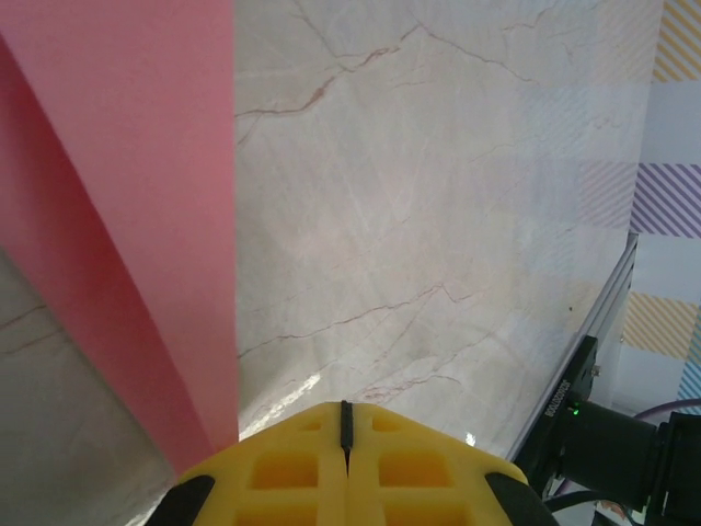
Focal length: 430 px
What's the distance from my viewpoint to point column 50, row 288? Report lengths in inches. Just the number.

2.5

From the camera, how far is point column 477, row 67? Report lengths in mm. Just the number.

149

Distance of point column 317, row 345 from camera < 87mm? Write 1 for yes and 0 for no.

0

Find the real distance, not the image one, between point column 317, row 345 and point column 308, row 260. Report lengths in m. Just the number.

0.024

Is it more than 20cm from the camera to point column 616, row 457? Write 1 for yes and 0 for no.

1

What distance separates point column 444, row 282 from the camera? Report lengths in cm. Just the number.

16.1

